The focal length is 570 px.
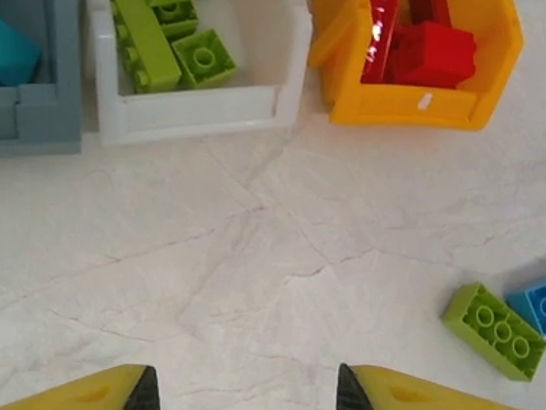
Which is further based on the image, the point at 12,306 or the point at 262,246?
the point at 262,246

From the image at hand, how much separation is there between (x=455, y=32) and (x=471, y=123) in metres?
0.064

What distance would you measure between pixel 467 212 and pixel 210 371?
0.717 ft

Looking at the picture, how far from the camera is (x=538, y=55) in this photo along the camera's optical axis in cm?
48.6

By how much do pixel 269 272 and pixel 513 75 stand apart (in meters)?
0.273

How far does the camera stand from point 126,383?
8.1cm

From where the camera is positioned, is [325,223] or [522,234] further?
[522,234]

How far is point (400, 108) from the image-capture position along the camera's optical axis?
0.377 meters

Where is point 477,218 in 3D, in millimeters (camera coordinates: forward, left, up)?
(421, -149, -10)

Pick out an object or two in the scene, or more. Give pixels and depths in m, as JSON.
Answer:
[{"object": "white bin", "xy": [197, 114], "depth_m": 0.324}, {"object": "green brick", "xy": [494, 329], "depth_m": 0.377}, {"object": "orange-yellow bin", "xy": [412, 100], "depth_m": 0.376}]

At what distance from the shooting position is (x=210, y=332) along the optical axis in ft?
1.099

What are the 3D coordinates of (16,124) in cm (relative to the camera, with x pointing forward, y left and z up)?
(27.2, 12.7, 3.9)

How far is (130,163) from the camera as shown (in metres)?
0.342

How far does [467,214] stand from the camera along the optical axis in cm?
41.9

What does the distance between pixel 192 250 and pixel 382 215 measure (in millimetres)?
135

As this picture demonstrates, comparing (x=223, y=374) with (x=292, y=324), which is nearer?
(x=223, y=374)

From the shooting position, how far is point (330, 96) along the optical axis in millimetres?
382

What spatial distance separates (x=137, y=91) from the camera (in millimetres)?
337
